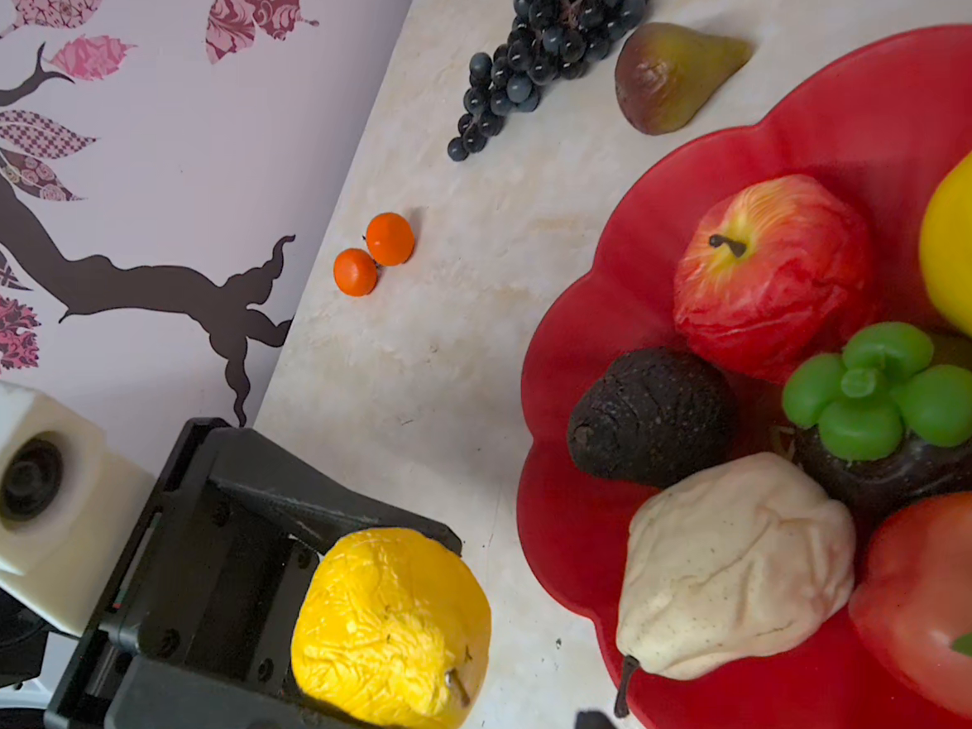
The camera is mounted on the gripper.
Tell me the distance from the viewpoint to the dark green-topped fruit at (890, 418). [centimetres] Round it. Maybe 17 centimetres.
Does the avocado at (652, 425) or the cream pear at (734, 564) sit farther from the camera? Looks like the avocado.
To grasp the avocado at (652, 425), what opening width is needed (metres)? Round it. Just about 0.07 metres.
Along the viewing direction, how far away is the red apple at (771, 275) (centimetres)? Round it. It's 20 centimetres away.
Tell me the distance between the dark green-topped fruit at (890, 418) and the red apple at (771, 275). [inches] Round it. That's roughly 2 inches.
